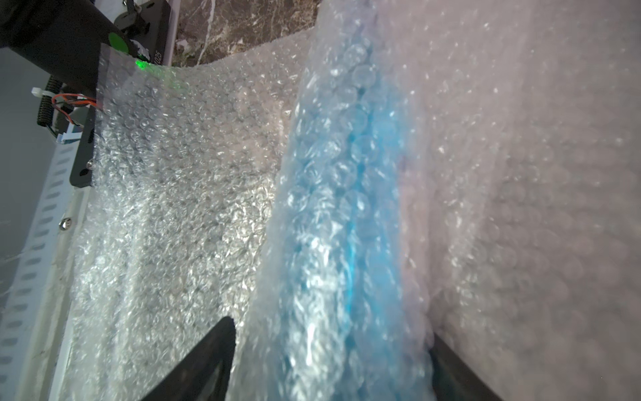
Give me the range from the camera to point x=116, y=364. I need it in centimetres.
Roughly 14.0 centimetres from the viewpoint.
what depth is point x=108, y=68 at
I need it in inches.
Point x=108, y=68 sits about 7.2 inches away.
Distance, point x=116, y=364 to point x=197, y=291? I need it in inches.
Straight line: 2.6 inches.
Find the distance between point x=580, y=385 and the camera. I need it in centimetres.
8.6 centimetres from the camera.
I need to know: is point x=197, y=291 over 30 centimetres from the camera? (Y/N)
N.
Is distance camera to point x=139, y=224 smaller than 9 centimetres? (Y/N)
N.
